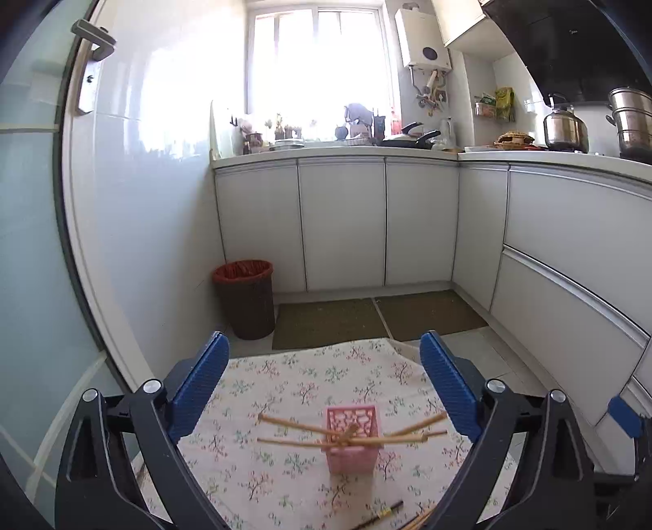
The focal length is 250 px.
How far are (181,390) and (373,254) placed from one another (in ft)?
3.971

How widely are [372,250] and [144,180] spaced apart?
1024mm

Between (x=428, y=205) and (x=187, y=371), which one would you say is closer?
(x=187, y=371)

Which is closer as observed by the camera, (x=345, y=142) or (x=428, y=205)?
(x=428, y=205)

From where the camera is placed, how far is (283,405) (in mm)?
429

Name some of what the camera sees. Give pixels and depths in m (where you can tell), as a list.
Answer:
- red liner [244,270]
- black chopstick [379,515]
- floral cloth [285,387]: 0.472 m
- pink perforated utensil holder [353,456]: 0.256 m

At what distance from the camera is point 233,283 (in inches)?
36.82

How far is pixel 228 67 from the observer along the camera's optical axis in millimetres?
1078

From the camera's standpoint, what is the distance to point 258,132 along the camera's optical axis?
4.878 feet

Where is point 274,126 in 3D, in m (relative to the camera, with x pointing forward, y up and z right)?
(1.511, 0.966, -0.351)

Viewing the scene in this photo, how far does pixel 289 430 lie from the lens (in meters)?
0.375

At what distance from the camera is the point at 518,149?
0.924m

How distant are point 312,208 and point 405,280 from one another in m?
0.620

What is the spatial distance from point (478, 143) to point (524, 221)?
86.6 centimetres

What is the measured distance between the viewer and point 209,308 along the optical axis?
0.977 metres

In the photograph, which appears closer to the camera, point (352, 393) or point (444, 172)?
point (352, 393)

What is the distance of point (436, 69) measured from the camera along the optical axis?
48.70 inches

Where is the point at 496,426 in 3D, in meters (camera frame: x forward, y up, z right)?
(0.049, -0.046, 0.049)
